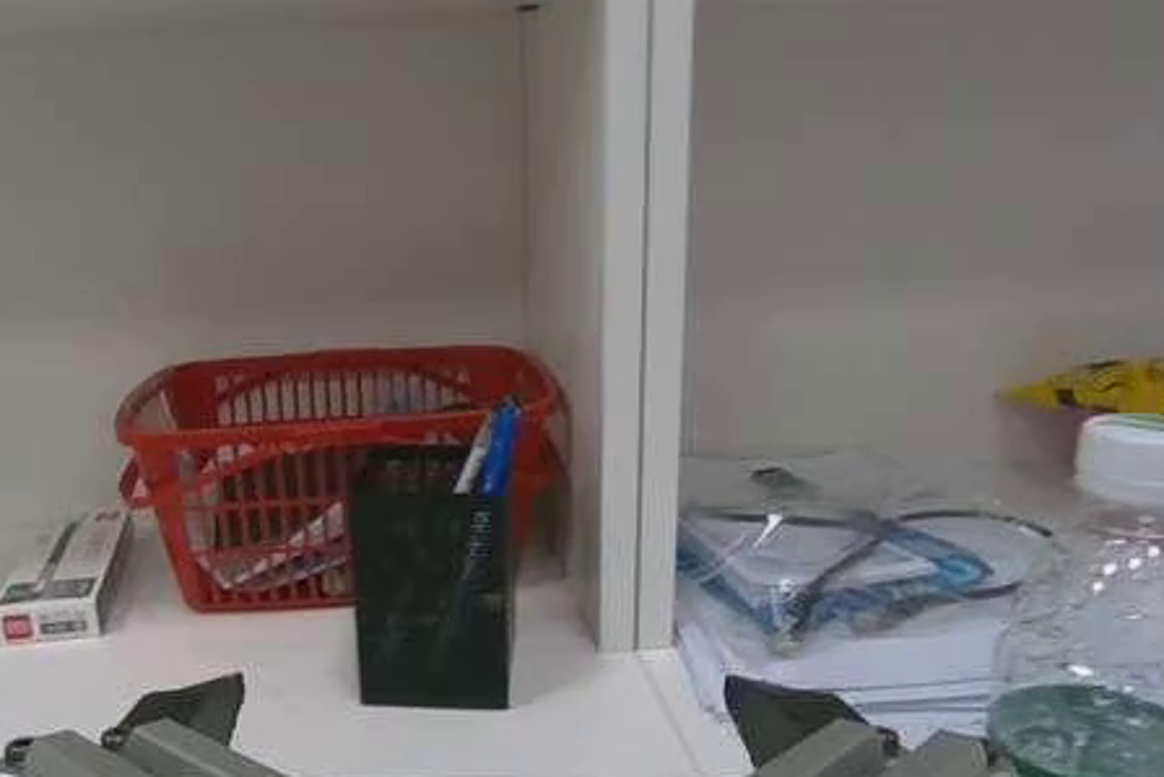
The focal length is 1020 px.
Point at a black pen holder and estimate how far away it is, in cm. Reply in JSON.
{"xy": [435, 565], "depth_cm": 45.7}
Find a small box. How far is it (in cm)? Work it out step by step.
Pixel: (61, 591)
Opposite edges: (11, 575), (118, 575)
Size in pixels = 118 − 11 = 107 px
Actual size ≈ 6.2 cm
Distance from the camera = focal length × actual size / size in pixels = 1020 × 6.2 / 107 = 59.1 cm
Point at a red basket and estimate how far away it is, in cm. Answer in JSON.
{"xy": [250, 448], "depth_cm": 53.4}
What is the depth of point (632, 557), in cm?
50.9
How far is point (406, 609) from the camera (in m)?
0.47
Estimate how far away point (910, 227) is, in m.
0.71
